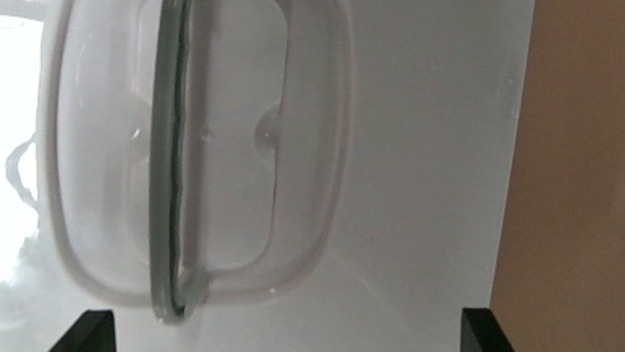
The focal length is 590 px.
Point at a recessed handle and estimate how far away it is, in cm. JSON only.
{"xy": [183, 142], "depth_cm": 24.9}
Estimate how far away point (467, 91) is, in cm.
28.1
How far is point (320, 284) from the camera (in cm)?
28.2
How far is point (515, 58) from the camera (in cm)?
28.4
